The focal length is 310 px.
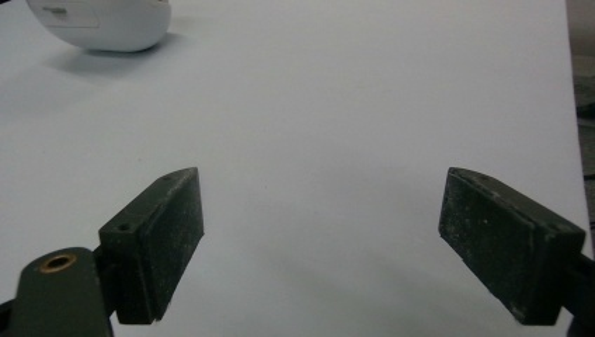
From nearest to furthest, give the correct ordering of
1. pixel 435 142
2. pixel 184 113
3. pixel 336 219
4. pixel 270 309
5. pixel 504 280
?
1. pixel 504 280
2. pixel 270 309
3. pixel 336 219
4. pixel 435 142
5. pixel 184 113

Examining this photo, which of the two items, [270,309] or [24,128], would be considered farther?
[24,128]

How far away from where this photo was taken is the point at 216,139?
0.631 feet

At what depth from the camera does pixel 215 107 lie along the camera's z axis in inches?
8.55

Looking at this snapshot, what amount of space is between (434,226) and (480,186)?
0.058 metres

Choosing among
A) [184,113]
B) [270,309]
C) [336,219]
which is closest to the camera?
[270,309]

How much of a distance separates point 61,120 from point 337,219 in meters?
0.235

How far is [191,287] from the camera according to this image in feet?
0.422

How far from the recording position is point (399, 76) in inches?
8.26

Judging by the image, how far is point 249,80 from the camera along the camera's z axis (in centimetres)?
23.5

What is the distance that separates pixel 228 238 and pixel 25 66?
0.351 m

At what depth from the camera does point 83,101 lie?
0.830 ft

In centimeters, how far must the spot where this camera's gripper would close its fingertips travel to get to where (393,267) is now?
4.6

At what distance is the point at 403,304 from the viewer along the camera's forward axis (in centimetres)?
11.3

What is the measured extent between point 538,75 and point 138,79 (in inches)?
11.83

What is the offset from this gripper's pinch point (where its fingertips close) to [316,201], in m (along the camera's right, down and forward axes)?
(0.001, 0.010, 0.036)

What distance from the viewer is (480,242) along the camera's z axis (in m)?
0.079

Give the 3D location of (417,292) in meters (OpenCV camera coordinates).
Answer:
(0.046, 0.047, 0.115)

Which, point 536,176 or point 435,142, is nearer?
point 536,176

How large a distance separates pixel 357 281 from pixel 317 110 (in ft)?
0.371

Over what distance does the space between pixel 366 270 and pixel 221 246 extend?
66 millimetres

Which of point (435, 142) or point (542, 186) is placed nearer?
point (542, 186)

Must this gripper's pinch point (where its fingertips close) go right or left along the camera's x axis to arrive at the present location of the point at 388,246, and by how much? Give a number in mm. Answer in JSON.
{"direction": "right", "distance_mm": 30}

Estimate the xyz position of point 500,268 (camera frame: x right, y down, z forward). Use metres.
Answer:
(0.049, 0.024, 0.073)

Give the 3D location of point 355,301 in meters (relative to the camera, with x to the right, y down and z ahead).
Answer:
(0.022, 0.051, 0.116)

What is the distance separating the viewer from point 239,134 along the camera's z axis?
0.632 feet

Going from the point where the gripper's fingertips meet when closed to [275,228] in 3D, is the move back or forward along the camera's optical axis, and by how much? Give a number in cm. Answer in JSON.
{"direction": "forward", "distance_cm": 3.0}
